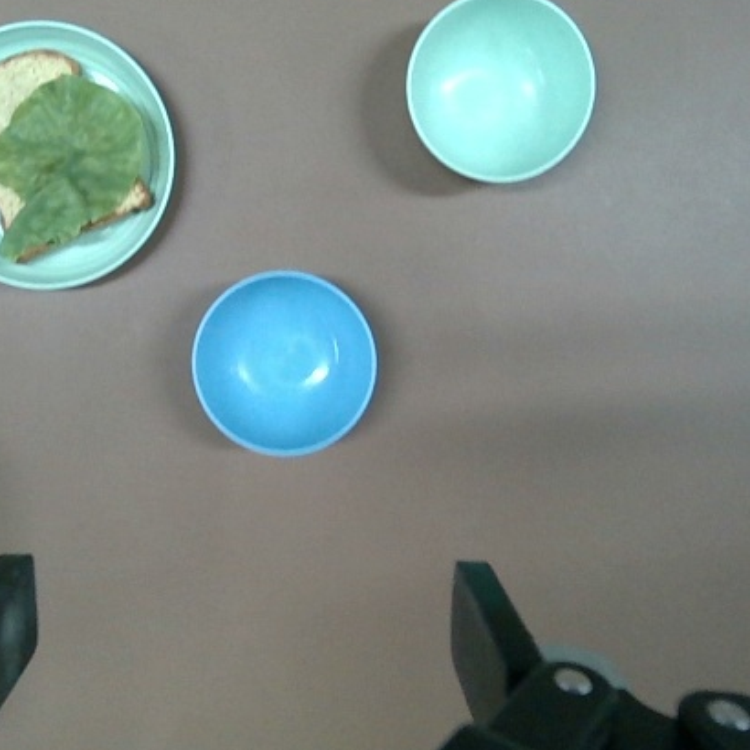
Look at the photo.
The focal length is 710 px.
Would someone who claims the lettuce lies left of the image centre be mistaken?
No
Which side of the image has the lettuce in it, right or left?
Left
